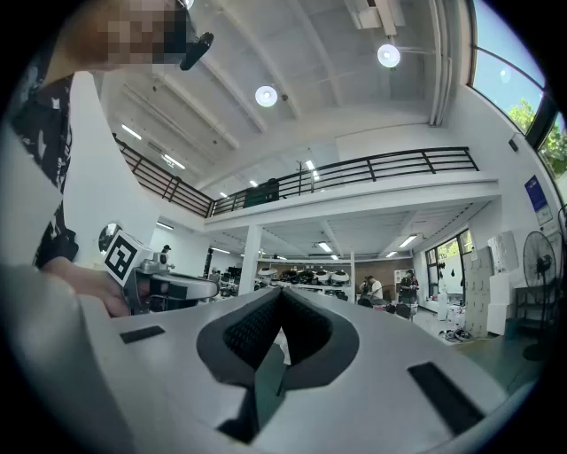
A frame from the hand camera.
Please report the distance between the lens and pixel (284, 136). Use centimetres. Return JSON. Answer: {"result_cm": 440.8}
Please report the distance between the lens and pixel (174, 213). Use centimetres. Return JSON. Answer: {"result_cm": 377.7}
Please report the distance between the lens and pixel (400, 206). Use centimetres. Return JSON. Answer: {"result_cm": 186.4}
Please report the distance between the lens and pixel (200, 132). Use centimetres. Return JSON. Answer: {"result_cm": 486.5}
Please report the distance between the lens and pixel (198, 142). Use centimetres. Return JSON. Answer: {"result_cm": 533.6}
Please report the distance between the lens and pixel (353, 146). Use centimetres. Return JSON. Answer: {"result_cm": 317.2}
